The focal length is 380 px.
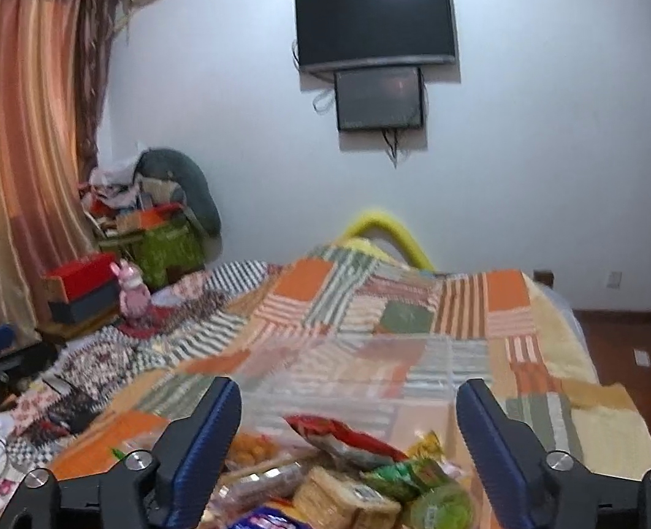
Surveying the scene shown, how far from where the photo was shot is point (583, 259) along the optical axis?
1573 mm

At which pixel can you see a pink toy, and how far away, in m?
(134, 293), 1.209 m

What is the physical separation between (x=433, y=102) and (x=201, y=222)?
4.335ft

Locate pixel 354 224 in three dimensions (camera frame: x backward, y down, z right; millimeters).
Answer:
(-1857, -199, 142)

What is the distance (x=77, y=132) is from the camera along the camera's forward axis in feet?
6.070

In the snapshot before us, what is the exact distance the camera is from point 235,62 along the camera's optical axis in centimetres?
177.2

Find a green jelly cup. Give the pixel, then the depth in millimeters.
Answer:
(441, 511), 236 millimeters

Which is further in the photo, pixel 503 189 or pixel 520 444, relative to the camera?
pixel 503 189

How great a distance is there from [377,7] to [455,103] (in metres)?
0.580

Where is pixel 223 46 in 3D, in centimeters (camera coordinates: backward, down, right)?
(-175.7, -118.4, -56.1)

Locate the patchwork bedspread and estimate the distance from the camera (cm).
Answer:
(480, 315), 77.6 cm

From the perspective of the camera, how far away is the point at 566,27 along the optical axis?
124.9 centimetres

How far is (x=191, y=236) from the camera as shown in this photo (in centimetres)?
198.9

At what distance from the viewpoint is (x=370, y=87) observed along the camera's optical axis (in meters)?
1.566

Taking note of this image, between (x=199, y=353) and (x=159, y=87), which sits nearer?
(x=199, y=353)

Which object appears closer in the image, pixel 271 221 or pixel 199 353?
pixel 199 353

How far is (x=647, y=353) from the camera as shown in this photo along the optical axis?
127.3 cm

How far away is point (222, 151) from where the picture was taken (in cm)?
194.4

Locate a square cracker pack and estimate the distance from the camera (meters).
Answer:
[346,502], 0.229 meters

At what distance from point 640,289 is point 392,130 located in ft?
5.118

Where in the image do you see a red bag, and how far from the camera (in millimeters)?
(339,431), 281 millimeters

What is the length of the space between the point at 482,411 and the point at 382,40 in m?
1.754

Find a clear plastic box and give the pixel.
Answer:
[358, 370]
